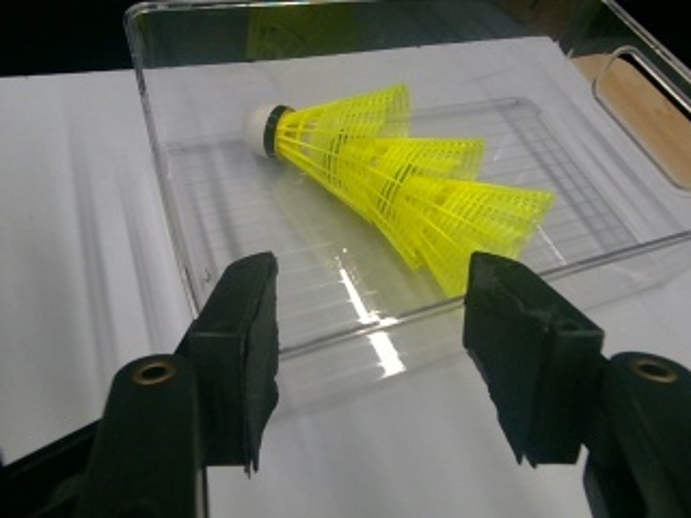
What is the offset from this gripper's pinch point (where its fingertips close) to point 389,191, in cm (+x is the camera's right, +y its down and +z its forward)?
(1.4, -3.6, 9.4)

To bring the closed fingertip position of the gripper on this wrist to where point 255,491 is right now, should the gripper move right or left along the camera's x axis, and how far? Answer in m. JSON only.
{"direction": "left", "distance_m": 0.038}

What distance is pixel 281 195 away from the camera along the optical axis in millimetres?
244

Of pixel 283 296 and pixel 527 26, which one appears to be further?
pixel 527 26

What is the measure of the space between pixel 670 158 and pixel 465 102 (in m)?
0.157

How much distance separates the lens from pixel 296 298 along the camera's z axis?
21.4cm

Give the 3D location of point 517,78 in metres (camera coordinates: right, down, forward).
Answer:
(0.125, -0.132, 0.346)

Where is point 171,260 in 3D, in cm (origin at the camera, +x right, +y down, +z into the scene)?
(-8.0, 0.1, 21.3)

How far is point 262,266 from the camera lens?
8.9 centimetres

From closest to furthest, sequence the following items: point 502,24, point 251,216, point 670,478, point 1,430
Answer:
point 670,478 < point 1,430 < point 251,216 < point 502,24

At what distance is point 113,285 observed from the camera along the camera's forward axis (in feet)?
0.657

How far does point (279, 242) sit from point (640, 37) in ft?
0.727

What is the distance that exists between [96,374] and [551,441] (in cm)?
16.8

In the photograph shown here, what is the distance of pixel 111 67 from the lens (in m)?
0.279

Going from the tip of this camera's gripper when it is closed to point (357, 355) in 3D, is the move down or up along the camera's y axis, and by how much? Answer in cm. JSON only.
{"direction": "down", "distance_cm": 3.5}

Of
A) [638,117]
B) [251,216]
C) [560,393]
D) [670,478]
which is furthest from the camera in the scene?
[638,117]

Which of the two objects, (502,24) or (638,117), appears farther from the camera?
(638,117)

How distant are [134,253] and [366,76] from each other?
191 millimetres

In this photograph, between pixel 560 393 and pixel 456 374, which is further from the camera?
pixel 456 374

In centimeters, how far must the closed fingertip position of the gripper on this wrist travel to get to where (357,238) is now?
12.8

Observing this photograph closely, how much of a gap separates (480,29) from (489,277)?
29.6 cm

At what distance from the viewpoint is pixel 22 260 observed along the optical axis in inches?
7.78

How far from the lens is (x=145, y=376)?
64 millimetres

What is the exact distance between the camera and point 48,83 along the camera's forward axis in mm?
253

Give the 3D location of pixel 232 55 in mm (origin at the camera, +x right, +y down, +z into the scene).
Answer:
(-59, -106, 241)

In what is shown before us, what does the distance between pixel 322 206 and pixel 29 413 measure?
0.510 ft

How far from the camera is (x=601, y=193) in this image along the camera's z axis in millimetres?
297
